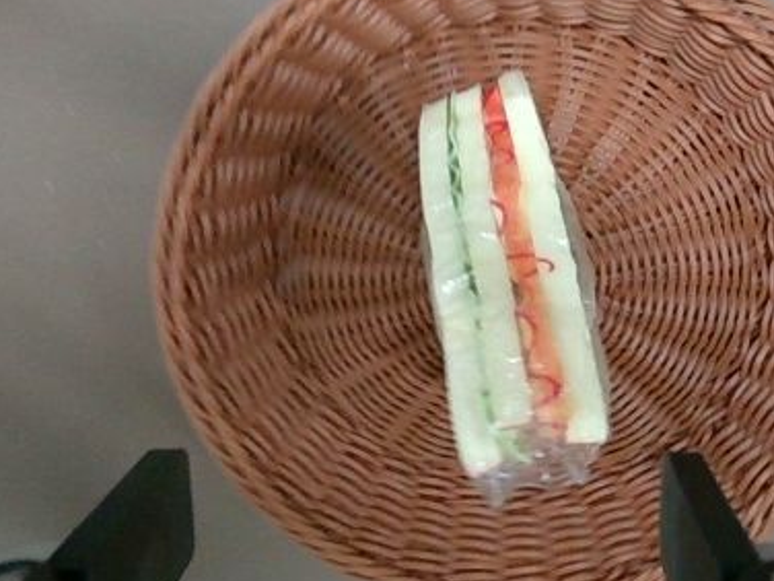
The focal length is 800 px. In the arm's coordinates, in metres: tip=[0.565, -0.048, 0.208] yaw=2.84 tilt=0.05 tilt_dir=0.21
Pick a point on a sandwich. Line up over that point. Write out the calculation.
Sandwich: pixel (511, 285)
Going straight down, the gripper lands at: (468, 301)
Error right in the image ≈ 0.015 m
Error up in the image ≈ 0.006 m
Image right, in the arm's axes = (cos(yaw), sin(yaw)) = (cos(2.84), sin(2.84)) = (-0.955, 0.297)
Image up, in the arm's axes = (-sin(yaw), cos(yaw)) = (-0.297, -0.955)
Move = error right * image right + error up * image up = 0.015 * (-0.955, 0.297) + 0.006 * (-0.297, -0.955) = (-0.016, -0.001) m
Goal = tip + move = (0.565, -0.048) + (-0.016, -0.001) = (0.549, -0.049) m
Length of the move = sqrt((-0.016)^2 + (-0.001)^2) = 0.016 m
Lined up already (within 0.02 m)? 0.016 < 0.02, so yes
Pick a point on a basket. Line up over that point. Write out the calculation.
Basket: pixel (733, 301)
Going straight down, the gripper lands at: (468, 301)
Error right in the image ≈ 0.112 m
Error up in the image ≈ -0.027 m
Image right, in the arm's axes = (cos(yaw), sin(yaw)) = (cos(2.84), sin(2.84)) = (-0.955, 0.297)
Image up, in the arm's axes = (-sin(yaw), cos(yaw)) = (-0.297, -0.955)
Move = error right * image right + error up * image up = 0.112 * (-0.955, 0.297) + (-0.027) * (-0.297, -0.955) = (-0.099, 0.059) m
Goal = tip + move = (0.565, -0.048) + (-0.099, 0.059) = (0.466, 0.011) m
Length of the move = sqrt((-0.099)^2 + 0.059^2) = 0.115 m
Lined up already (within 0.02 m)? 0.115 >= 0.02, so no
